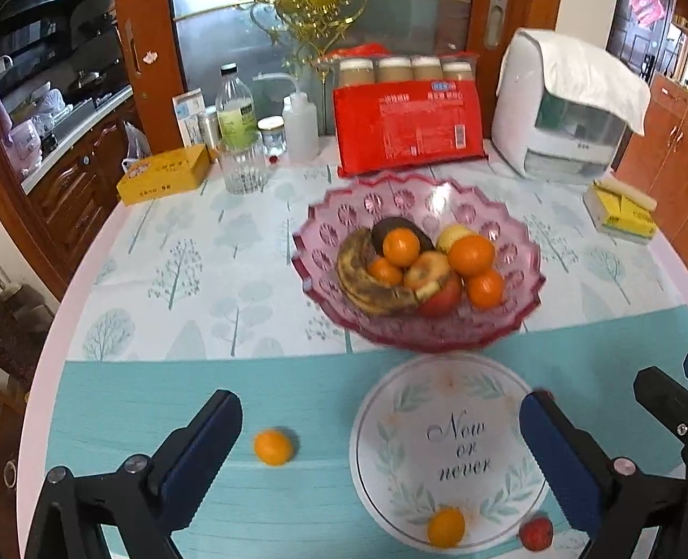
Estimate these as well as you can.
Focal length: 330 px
Which one is deeper in the image, the point at (x=560, y=196) or the point at (x=553, y=272)?
Answer: point at (x=560, y=196)
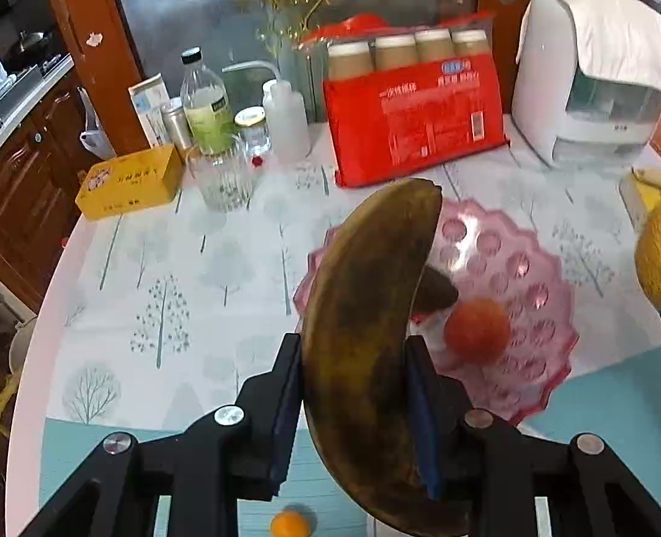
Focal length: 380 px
Which one is deeper in the image, the point at (x=343, y=177) or the point at (x=76, y=88)?
Answer: point at (x=76, y=88)
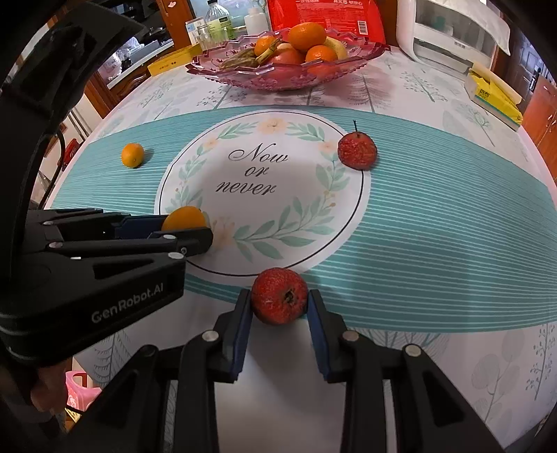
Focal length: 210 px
Which one is deeper in the image, the point at (x=172, y=308) or the point at (x=406, y=148)?
Answer: point at (x=406, y=148)
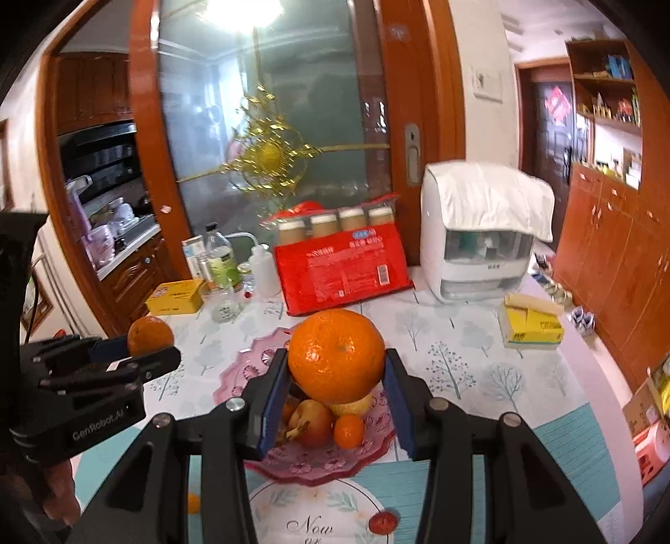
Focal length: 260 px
Which one is deeper in the image, the point at (x=313, y=502) or the point at (x=336, y=85)?
Answer: point at (x=336, y=85)
